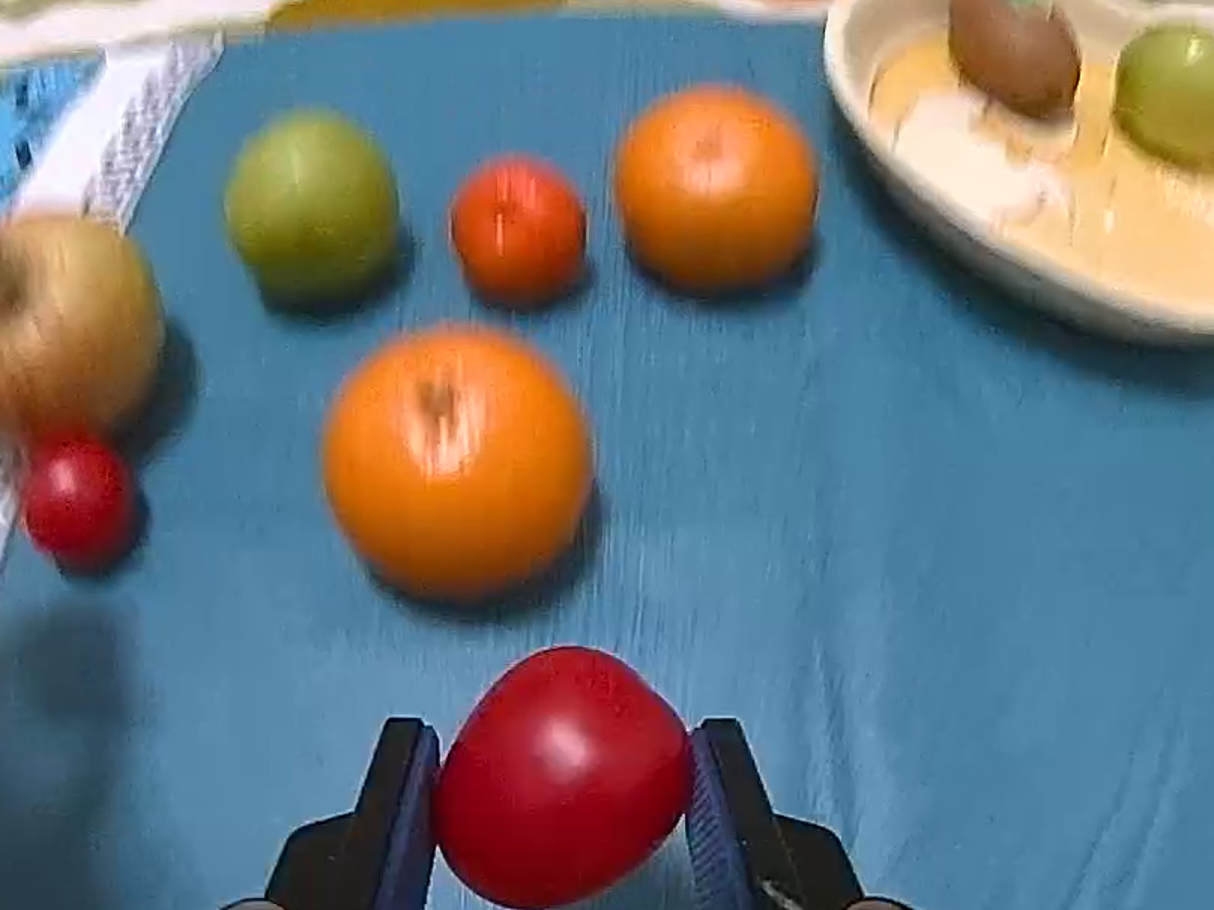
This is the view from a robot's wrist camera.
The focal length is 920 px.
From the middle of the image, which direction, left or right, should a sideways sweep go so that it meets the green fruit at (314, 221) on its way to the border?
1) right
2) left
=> 2
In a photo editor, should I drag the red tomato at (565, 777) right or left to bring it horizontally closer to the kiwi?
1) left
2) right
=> 2
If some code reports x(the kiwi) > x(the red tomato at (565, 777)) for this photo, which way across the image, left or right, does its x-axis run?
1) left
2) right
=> 2
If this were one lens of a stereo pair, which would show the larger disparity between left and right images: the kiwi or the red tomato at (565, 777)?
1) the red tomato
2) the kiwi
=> 1
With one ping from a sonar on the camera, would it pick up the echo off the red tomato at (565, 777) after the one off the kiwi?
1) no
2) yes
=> 1
